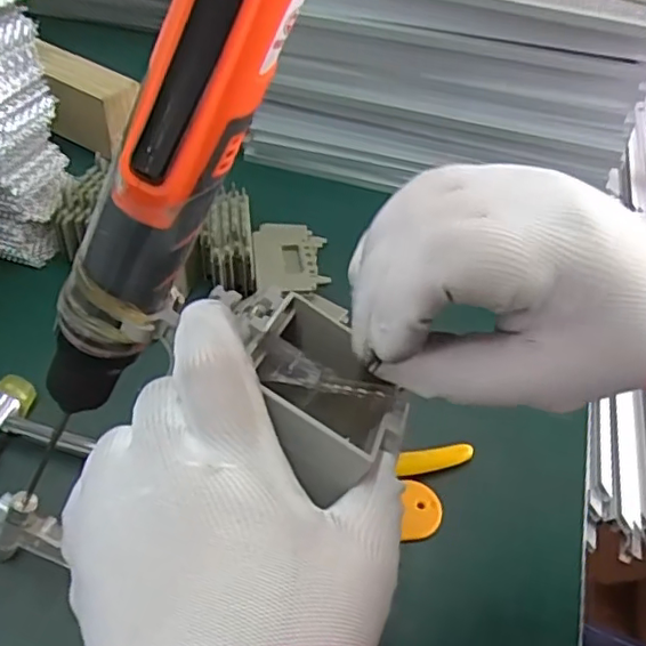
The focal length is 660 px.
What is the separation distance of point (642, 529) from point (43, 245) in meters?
0.555

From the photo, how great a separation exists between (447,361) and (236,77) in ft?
0.361

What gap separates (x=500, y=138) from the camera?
1.923ft

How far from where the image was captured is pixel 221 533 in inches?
7.18

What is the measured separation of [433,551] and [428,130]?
1.239 ft

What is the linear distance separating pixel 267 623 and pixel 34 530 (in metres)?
0.203

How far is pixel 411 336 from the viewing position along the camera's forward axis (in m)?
0.203

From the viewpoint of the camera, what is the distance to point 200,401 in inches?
7.60

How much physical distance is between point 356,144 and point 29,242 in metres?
0.299

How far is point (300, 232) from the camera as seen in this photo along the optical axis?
1.858ft

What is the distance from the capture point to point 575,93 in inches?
21.53

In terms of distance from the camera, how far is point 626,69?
52.8cm

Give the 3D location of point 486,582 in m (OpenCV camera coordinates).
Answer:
(0.090, 0.143, 0.365)

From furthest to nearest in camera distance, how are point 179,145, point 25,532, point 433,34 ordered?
point 433,34 > point 25,532 > point 179,145

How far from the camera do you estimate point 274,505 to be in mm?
192

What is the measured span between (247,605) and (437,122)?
501 mm

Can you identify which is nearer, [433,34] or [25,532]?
[25,532]

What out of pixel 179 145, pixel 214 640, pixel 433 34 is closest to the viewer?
pixel 214 640

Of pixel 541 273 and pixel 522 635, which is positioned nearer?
pixel 541 273

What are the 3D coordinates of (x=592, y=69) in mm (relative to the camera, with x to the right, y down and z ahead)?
(216, -203, 532)

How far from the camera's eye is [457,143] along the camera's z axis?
0.601 m

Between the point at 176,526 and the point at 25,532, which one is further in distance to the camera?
the point at 25,532

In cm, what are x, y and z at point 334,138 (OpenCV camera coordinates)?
(1.1, -17.3, 62.4)
